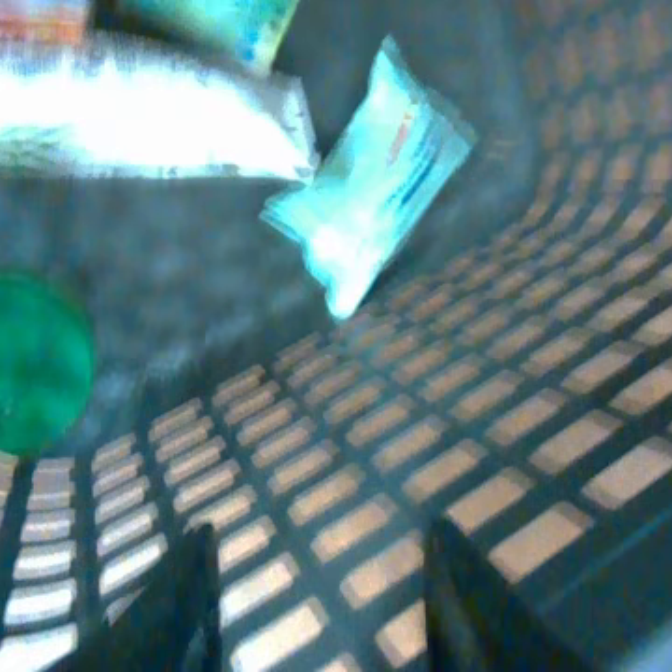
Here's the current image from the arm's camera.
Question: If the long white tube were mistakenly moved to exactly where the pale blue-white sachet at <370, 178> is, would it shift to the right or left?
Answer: right

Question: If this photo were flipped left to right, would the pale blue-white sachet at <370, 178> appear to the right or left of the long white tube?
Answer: left

